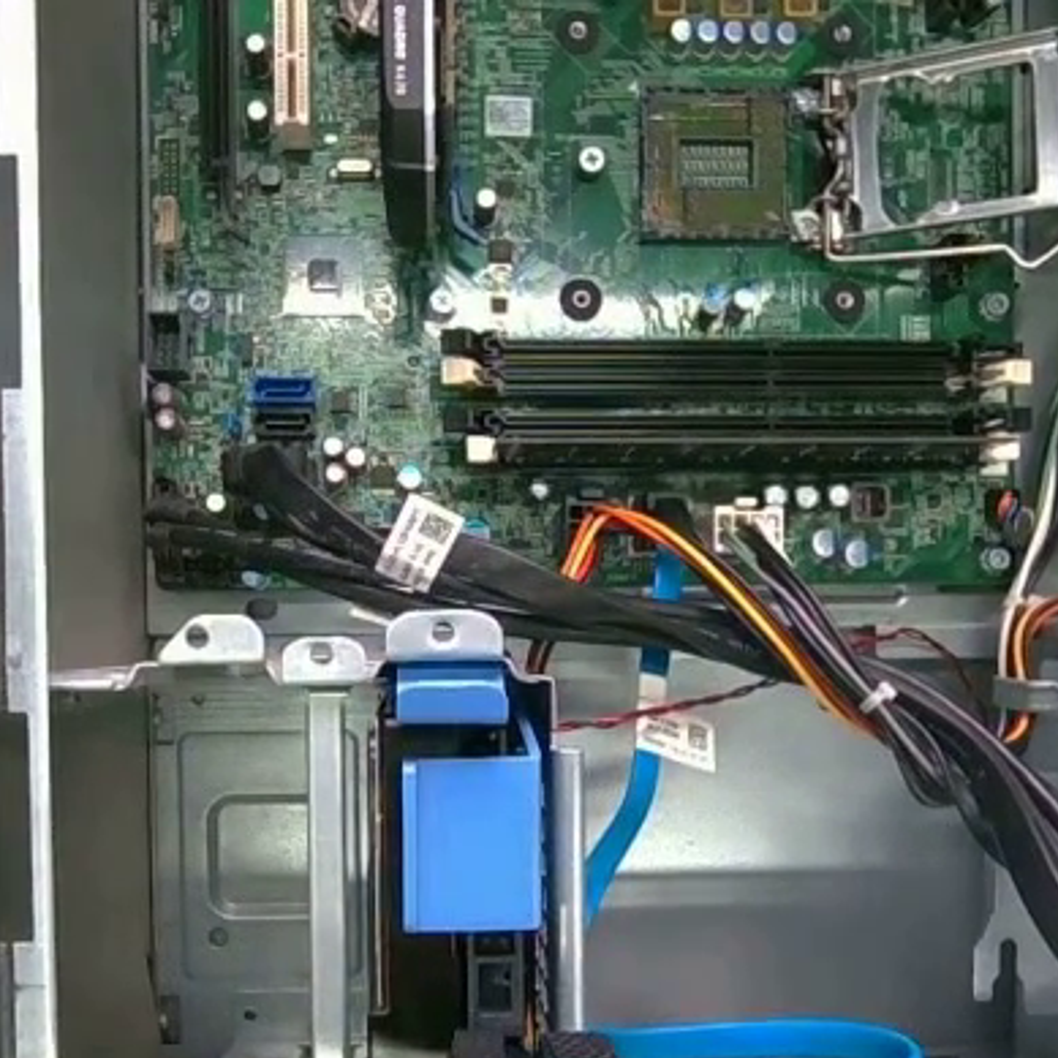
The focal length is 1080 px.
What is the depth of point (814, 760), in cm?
32.7
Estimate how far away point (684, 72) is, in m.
0.302
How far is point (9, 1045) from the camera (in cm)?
15.0
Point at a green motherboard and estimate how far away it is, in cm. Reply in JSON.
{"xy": [635, 142], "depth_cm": 30.2}
